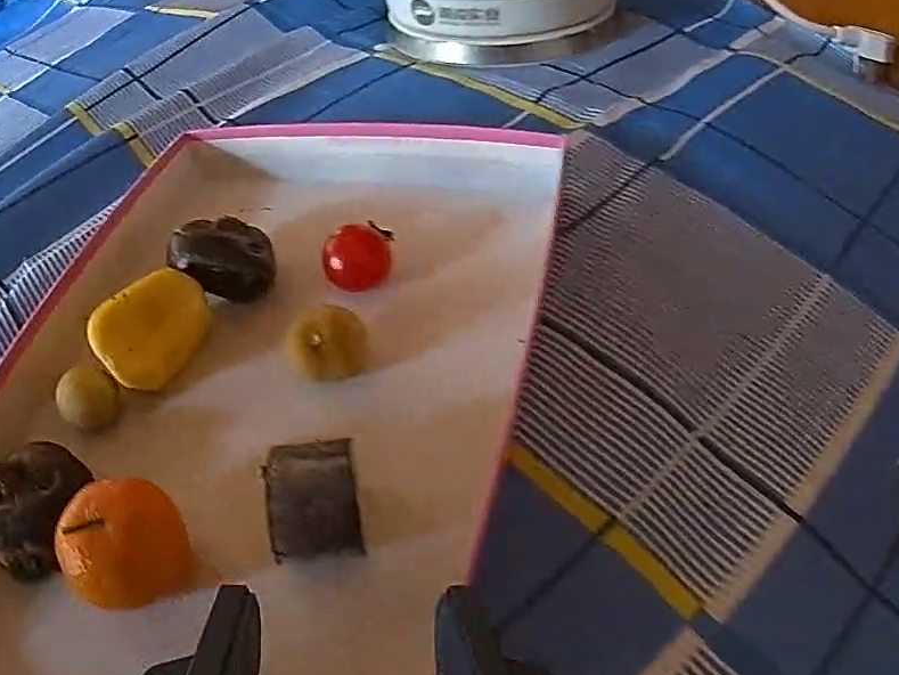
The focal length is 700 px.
### Which side of the small tan round fruit @ (326, 344) is the inner side, facing the orange @ (123, 545), in the image, right or left?
left

### If I'm facing the camera, should I look to my right or left of the small tan round fruit @ (326, 344) to find the orange @ (123, 545)?
right

### If the camera rolled a full turn around its lens axis, which side of the image would the cloth @ (807, 293) be on, right or left?
right

### Suppose a toy car drives from the cloth @ (807, 293) straight to the photo's right side. Does it have to cross the middle of the photo?
no

